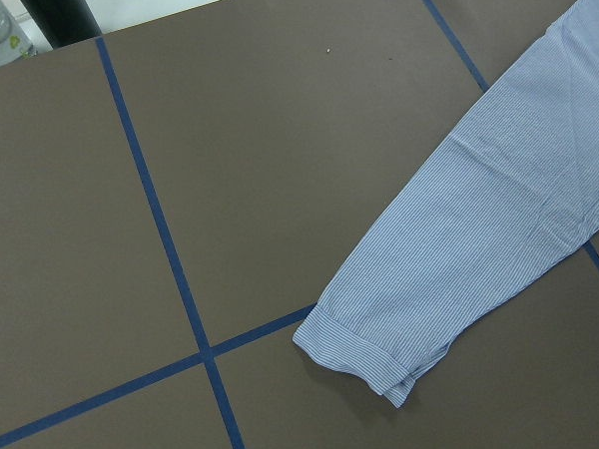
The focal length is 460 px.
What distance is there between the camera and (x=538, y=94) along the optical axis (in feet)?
1.783

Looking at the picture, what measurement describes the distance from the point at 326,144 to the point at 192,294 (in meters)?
0.216

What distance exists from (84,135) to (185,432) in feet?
1.075

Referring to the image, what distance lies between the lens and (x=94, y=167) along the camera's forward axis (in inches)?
19.57

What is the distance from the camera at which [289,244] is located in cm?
47.4

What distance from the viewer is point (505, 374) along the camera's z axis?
436mm

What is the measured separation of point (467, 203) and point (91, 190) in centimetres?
39.7

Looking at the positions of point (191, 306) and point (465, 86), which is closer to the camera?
point (191, 306)

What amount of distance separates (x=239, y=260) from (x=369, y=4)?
367mm

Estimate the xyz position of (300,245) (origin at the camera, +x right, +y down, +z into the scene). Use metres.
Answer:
(0.002, 0.022, 0.474)

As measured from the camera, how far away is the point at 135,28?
562mm

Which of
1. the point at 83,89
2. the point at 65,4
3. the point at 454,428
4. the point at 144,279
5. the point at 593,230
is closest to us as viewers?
the point at 454,428

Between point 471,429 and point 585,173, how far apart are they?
30.5 cm

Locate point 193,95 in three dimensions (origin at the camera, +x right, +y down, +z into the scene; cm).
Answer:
(-12.1, -14.8, 53.1)

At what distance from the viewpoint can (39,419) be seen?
412 mm

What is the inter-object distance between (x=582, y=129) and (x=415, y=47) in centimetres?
21.4

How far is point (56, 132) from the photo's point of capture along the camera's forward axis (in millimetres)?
510

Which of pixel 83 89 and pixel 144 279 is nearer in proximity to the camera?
pixel 144 279

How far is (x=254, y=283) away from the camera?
1.506 ft

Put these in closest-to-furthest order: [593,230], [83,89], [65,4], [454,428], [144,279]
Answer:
[454,428], [144,279], [593,230], [83,89], [65,4]

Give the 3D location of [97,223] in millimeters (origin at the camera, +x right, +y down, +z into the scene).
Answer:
(-207, -2, 476)

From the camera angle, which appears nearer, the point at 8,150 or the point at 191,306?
the point at 191,306

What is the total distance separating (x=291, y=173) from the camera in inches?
19.71
